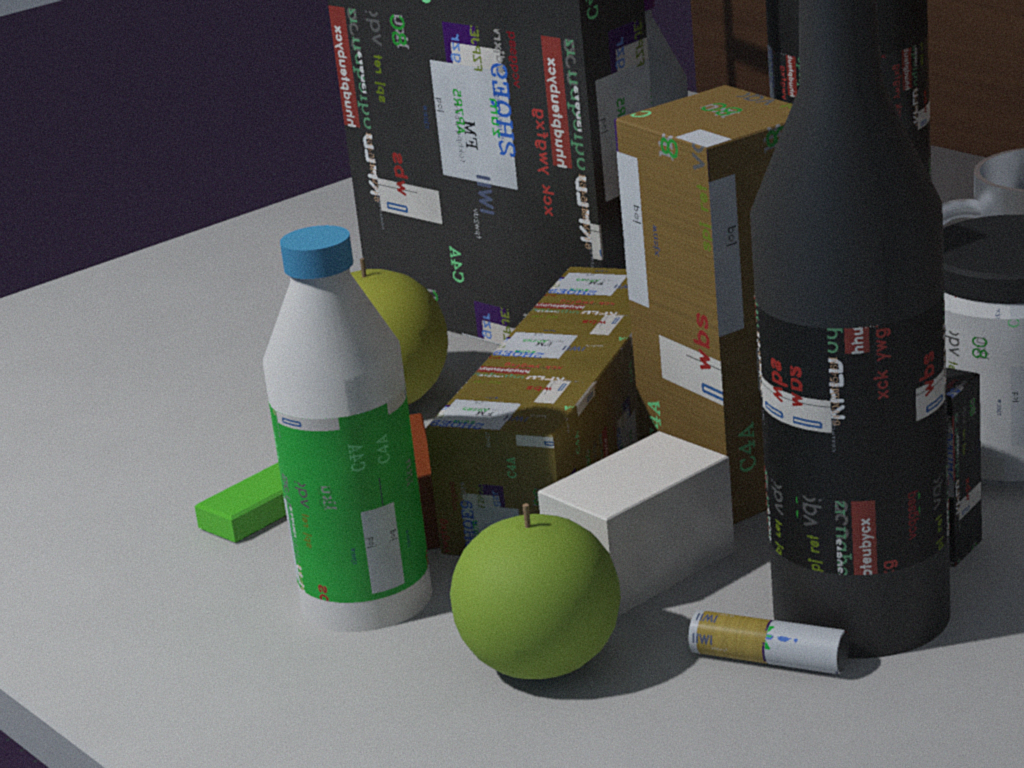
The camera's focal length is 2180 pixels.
In this photo, does the point at column 495, row 335 lie less than 50 cm from the point the shot was taken from? Reply YES or NO. NO.
depth from camera for the box seen at column 537, row 407
Use a full sentence. The picture puts the box seen at column 537, row 407 at a depth of 101.2 cm.
Is the bottle seen at column 344, row 443 more in the foreground than the point at column 496, row 270? Reply YES or NO. YES.
Give the depth of the battery seen at column 769, row 641 relative to the camera. Use a full sentence. The battery seen at column 769, row 641 appears at a camera distance of 90.5 cm.
What's the depth to the block seen at column 244, row 506? Use a full sentence. The camera's distance to the block seen at column 244, row 506 comes out to 106.6 cm.
Of the point at column 94, row 604 and the point at column 867, row 372, which lies nearer to the camera? Use a full sentence. Between the point at column 867, row 372 and the point at column 94, row 604, the nearer to the camera turns out to be the point at column 867, row 372.
